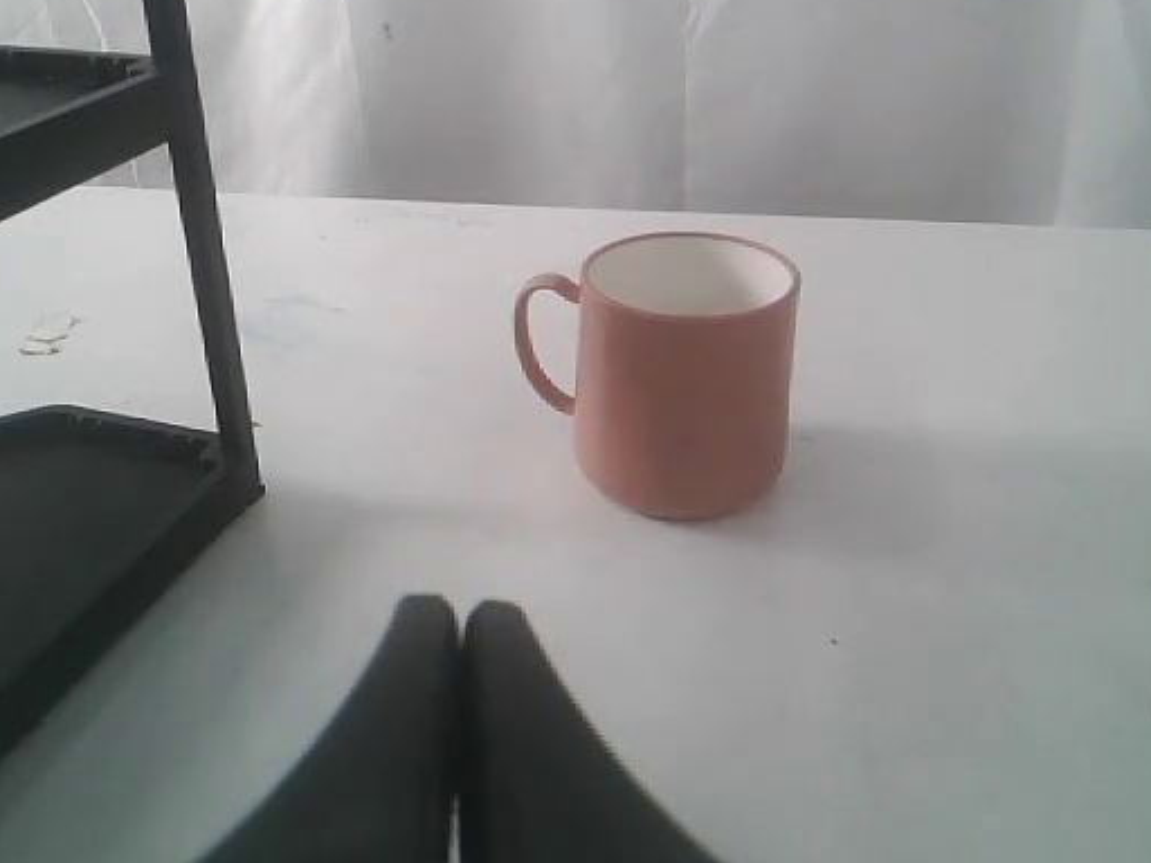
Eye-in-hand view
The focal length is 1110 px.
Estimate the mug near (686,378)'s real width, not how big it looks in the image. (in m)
The estimated width of the mug near (686,378) is 0.112 metres.
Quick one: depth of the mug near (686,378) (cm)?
Along the camera's viewing axis, the mug near (686,378) is 39.9 centimetres out.
